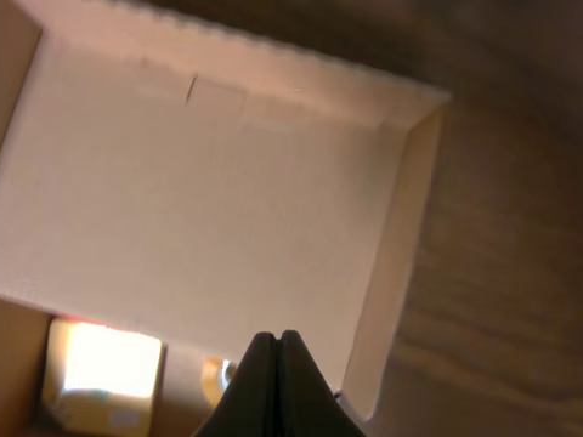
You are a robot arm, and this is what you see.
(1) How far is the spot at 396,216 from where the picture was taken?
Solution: 18.8 cm
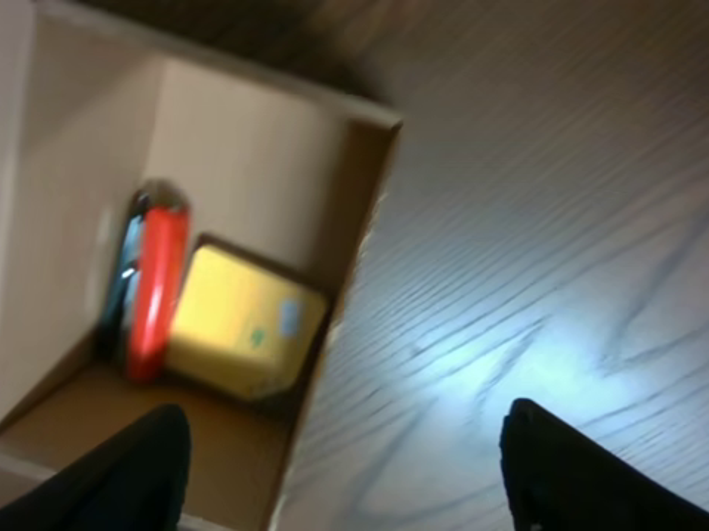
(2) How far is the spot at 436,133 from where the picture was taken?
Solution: 25.8 cm
